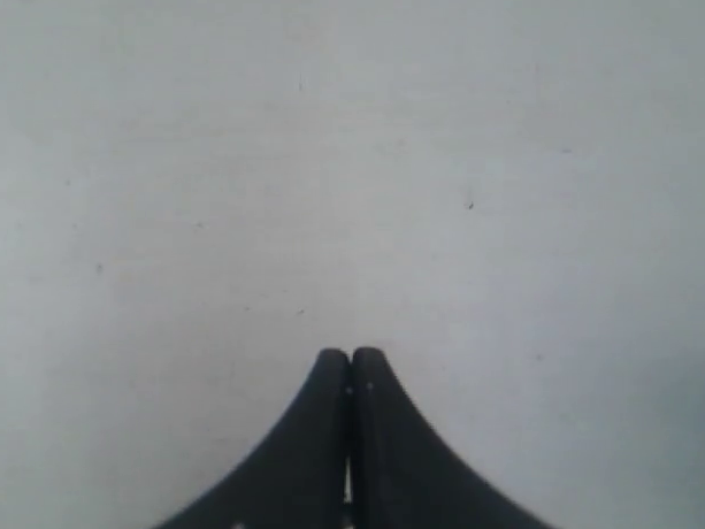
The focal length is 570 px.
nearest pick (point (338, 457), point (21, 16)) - point (338, 457)
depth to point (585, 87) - 231 millimetres
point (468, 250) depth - 226 millimetres
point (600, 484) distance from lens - 213 millimetres
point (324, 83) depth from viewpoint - 235 millimetres
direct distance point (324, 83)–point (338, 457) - 187 millimetres
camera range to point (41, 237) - 234 millimetres
